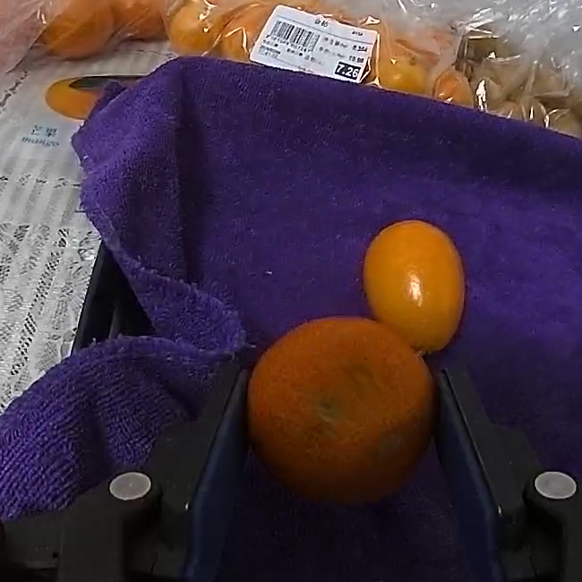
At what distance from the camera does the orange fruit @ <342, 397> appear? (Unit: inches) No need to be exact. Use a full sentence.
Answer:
The range from the camera to the orange fruit @ <342, 397> is 4in.
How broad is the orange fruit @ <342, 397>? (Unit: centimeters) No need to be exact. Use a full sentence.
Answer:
The orange fruit @ <342, 397> measures 4cm across.
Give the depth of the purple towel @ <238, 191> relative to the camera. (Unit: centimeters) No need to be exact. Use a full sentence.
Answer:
In this image, the depth of the purple towel @ <238, 191> is roughly 20cm.
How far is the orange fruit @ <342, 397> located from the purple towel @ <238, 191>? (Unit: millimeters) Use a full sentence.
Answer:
A string stretched from the orange fruit @ <342, 397> to the purple towel @ <238, 191> would measure 113mm.
